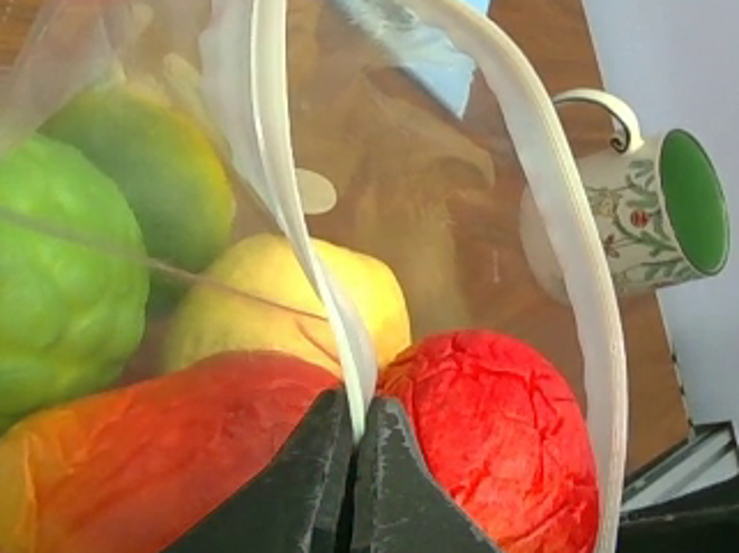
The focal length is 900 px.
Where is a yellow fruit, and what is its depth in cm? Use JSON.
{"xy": [219, 319], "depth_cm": 20.5}
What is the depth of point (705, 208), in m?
0.629
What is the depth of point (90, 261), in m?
0.213
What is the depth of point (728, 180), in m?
0.784
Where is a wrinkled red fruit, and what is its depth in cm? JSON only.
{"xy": [496, 415], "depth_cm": 19.8}
